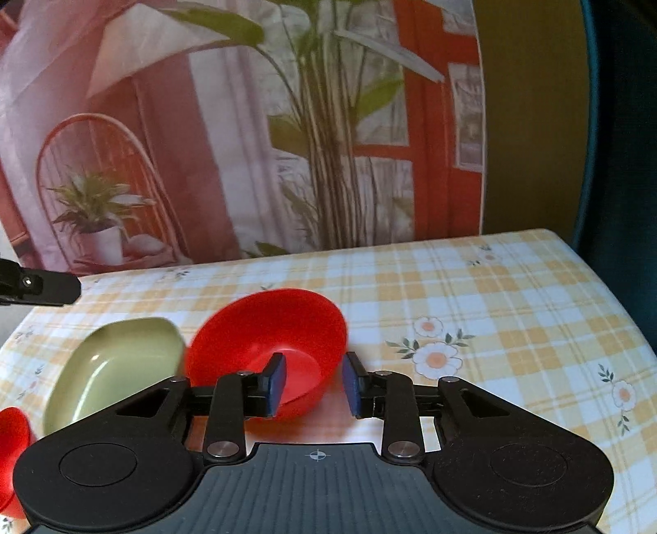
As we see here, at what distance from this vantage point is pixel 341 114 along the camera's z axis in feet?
1.18

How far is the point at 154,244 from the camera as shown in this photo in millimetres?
535

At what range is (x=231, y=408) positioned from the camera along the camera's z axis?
0.237 ft

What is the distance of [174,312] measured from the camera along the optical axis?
1.128 feet

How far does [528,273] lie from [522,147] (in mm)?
203

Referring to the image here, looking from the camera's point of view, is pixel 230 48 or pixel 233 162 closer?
pixel 230 48

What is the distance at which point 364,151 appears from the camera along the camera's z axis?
38.7 cm

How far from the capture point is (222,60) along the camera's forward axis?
1.067 ft

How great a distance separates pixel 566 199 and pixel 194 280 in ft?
2.01

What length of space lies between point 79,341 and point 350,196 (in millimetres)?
442

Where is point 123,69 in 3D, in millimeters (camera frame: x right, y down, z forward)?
(-316, -353, 324)

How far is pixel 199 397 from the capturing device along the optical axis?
8.4cm

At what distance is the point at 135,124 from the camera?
0.39 meters

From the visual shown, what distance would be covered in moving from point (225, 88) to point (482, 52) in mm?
357

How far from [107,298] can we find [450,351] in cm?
47.6

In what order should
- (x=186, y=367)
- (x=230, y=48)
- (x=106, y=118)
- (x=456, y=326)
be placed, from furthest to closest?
(x=106, y=118), (x=230, y=48), (x=456, y=326), (x=186, y=367)

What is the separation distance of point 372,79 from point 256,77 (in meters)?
0.16

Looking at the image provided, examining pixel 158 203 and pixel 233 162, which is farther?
pixel 158 203

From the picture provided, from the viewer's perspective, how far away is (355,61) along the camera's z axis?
0.31 m

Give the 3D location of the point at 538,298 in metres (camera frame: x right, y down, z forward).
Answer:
(0.227, 0.011, 0.260)

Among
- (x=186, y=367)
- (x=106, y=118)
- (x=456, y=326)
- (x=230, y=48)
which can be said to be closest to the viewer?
(x=186, y=367)

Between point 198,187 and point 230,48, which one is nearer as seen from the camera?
point 230,48

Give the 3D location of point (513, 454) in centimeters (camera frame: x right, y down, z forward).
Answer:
(4.1, 3.5, 4.8)
